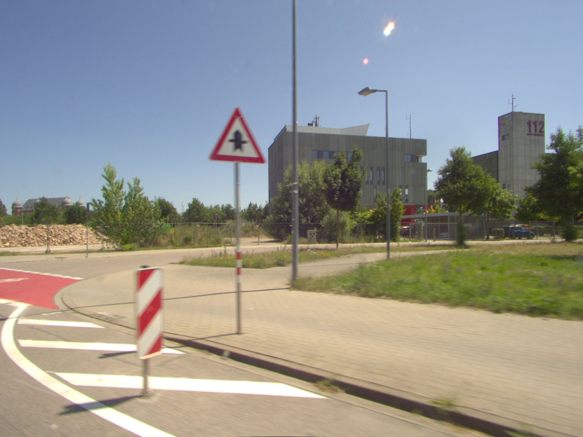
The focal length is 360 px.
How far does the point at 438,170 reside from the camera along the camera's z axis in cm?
2788

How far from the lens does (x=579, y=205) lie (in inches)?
1183

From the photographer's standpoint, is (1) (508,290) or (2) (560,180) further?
(2) (560,180)

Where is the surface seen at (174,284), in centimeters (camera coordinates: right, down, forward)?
(-314, 171, 947)

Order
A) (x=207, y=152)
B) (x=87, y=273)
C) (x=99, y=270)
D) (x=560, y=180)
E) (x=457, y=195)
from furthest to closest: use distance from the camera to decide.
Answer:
(x=560, y=180) → (x=457, y=195) → (x=99, y=270) → (x=87, y=273) → (x=207, y=152)

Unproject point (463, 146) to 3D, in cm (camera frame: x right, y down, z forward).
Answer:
(1289, -521, 2740)

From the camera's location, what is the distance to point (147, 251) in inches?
1029

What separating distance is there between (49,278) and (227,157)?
10246 millimetres

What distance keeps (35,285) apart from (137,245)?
18.5 m

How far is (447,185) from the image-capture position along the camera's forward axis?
26.8m

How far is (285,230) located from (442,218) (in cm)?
2987

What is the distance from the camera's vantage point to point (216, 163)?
4.64m

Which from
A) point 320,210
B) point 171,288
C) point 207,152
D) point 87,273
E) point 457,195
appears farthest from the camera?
point 320,210

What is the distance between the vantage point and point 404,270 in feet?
37.4

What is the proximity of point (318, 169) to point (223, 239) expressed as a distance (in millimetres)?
14863

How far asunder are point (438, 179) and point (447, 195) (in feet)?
4.55

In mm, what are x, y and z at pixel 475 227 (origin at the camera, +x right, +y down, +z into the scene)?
(23645, 1067, 46957)

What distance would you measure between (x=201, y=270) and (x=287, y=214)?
2568 cm

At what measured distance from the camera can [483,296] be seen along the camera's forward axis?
22.2ft

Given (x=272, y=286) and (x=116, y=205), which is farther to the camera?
(x=116, y=205)

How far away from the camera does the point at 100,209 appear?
26.6m

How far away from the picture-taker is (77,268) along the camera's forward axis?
14548mm

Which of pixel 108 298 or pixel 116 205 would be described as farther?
pixel 116 205
